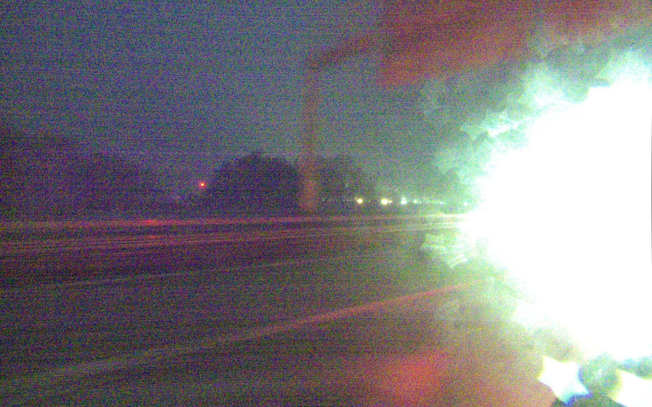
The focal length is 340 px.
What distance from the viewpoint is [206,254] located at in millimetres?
9666

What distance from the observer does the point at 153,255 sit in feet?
30.5

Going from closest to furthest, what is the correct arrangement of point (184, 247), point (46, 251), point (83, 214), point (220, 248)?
point (46, 251) → point (83, 214) → point (184, 247) → point (220, 248)

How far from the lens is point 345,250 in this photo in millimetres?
12373

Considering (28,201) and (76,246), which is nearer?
(76,246)

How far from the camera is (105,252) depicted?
8.79 meters

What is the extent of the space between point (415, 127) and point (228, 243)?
942cm

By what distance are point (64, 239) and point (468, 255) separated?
36.1 ft

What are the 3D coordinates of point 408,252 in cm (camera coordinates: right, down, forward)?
(287, 167, 1112)

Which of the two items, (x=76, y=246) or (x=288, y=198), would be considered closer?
(x=76, y=246)

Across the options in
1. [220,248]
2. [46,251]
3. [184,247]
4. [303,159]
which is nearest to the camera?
[46,251]

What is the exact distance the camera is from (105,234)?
917 centimetres

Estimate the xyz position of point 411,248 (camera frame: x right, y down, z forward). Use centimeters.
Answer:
(322, 168, 1214)

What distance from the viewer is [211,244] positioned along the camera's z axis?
10.6 meters

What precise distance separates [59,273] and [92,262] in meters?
0.69

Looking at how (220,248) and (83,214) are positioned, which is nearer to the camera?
(83,214)

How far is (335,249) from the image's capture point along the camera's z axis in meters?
12.3

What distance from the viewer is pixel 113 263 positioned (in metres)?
8.37

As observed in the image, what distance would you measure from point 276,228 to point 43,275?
19.7 feet

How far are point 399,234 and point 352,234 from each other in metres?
2.24

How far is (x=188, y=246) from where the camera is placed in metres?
9.97

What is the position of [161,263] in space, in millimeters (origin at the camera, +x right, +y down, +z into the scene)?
(-4257, 1621, 8952)

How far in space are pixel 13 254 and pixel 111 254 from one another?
1.98 metres
